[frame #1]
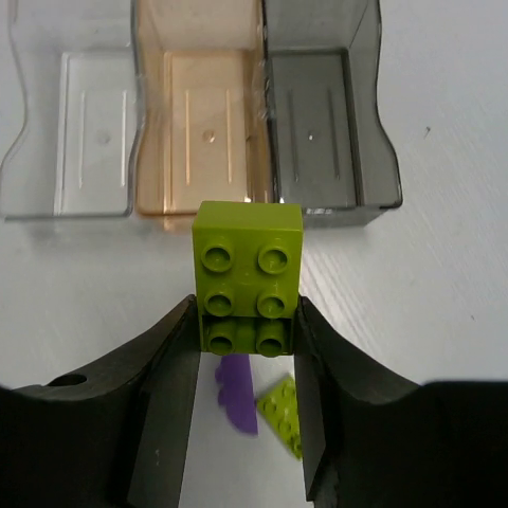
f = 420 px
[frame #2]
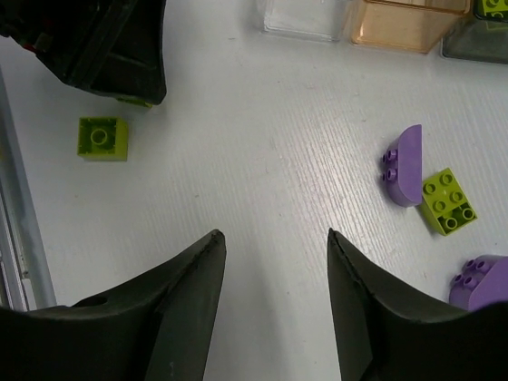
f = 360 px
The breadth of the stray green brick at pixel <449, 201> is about 3.6 cm.
